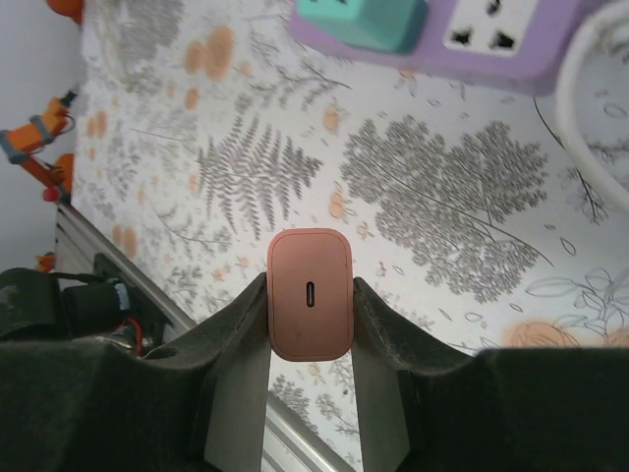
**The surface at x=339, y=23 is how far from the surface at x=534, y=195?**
about 4.7 inches

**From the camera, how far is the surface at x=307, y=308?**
about 4.9 inches

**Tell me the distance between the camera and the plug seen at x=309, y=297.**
about 4.9 inches

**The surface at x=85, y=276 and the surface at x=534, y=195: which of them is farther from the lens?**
the surface at x=85, y=276

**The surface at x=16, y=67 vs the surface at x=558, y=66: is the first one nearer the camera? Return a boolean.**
false

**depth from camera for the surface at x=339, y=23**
about 6.5 inches

